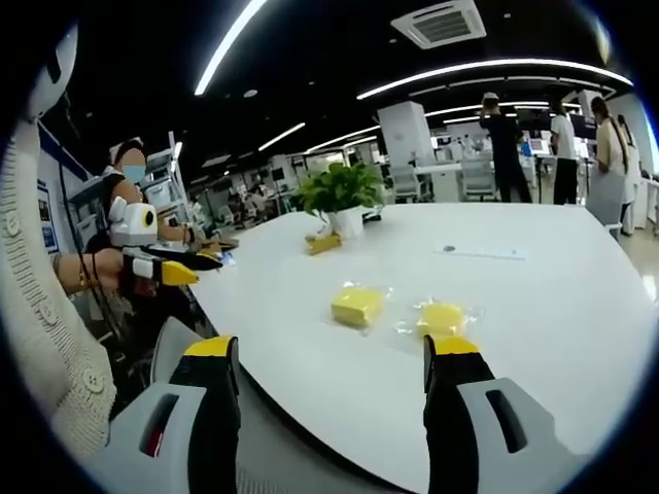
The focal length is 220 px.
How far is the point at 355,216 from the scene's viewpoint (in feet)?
2.99

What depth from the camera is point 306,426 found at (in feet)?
0.74

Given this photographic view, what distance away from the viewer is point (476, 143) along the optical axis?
4.29m

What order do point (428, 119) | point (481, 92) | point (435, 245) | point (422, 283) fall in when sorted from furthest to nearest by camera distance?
1. point (428, 119)
2. point (481, 92)
3. point (435, 245)
4. point (422, 283)

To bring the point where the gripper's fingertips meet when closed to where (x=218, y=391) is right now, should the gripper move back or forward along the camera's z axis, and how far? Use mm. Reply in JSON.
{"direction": "back", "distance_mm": 67}

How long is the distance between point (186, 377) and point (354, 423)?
261 millimetres

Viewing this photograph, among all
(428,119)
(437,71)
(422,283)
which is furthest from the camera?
(428,119)

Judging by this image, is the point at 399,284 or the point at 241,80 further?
the point at 241,80

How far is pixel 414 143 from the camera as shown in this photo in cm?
491.1

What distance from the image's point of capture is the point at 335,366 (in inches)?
12.96

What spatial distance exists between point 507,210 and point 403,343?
0.87 metres

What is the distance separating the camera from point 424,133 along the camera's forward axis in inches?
192.40

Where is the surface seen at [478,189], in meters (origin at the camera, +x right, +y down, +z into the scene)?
(2.176, -0.790, 2.623)

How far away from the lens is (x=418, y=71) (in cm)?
277.2

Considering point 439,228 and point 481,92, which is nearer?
point 439,228

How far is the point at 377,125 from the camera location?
5305mm

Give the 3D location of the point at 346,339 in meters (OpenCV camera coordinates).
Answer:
(0.029, 0.185, 0.390)

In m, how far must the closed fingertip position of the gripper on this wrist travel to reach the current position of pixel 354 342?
0.28

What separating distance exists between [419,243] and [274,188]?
594.6 centimetres

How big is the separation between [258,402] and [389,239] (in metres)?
0.70

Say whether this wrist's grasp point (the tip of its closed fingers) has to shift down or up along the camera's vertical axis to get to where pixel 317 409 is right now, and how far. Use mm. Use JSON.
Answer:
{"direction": "down", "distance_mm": 191}

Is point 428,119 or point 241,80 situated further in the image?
point 428,119

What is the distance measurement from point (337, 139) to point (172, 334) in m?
6.14

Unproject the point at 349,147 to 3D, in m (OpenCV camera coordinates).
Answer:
(0.501, -2.652, 5.617)

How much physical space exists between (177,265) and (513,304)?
564 mm

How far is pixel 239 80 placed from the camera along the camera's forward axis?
2280 millimetres

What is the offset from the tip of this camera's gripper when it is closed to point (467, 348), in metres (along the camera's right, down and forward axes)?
(0.048, -0.009, -0.055)
